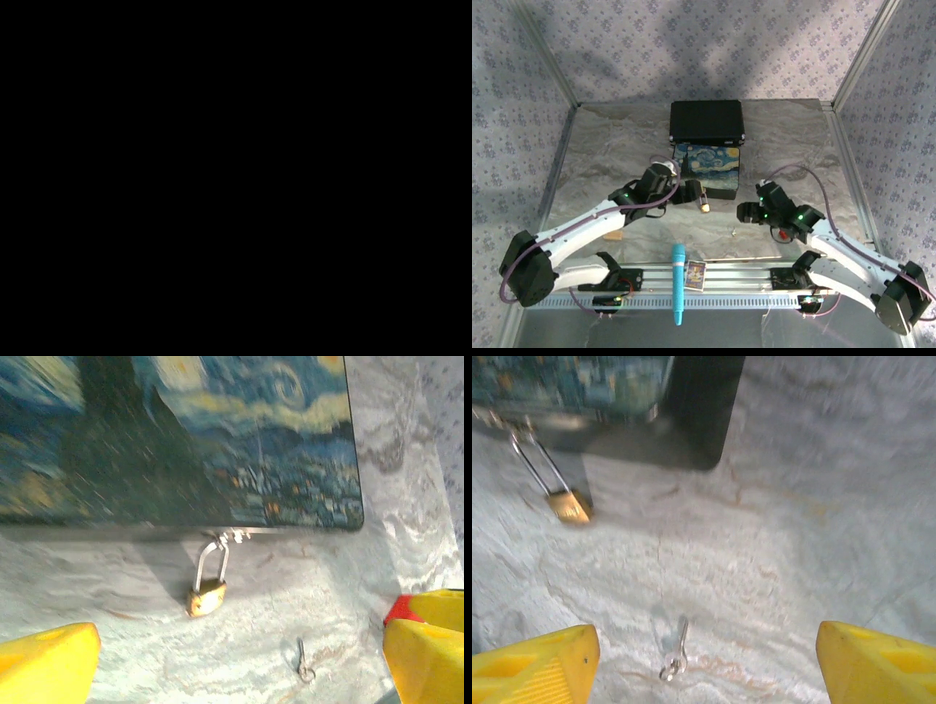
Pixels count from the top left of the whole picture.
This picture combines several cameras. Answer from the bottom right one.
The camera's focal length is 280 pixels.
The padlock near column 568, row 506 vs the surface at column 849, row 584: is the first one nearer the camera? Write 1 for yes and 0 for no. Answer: 0
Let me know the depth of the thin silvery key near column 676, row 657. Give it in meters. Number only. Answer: 0.190
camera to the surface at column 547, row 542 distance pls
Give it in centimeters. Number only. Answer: 23.9
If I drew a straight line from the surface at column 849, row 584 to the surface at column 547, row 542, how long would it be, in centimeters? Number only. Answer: 23.1
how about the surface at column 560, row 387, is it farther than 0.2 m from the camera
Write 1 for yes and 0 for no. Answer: 0
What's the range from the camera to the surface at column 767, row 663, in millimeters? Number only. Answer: 170
